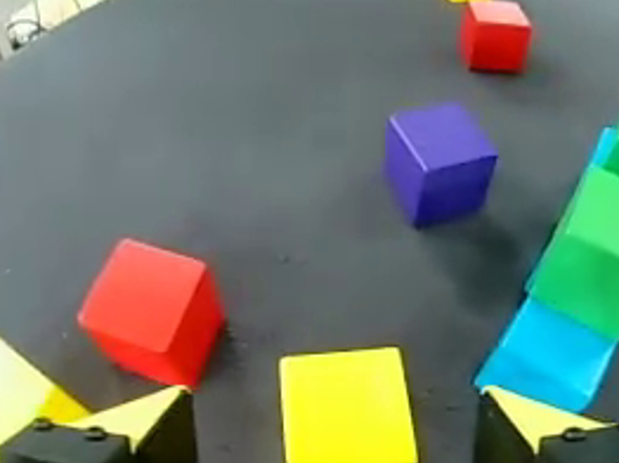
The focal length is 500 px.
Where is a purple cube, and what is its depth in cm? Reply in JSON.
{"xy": [440, 157], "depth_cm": 16.6}
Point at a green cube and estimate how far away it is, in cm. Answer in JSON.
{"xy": [603, 270], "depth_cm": 11.0}
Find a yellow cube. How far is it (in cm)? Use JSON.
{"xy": [346, 409], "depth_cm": 11.0}
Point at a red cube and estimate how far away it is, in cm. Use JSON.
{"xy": [497, 31], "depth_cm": 23.7}
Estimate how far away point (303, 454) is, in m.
0.103
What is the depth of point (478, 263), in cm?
17.5
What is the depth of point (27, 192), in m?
0.189
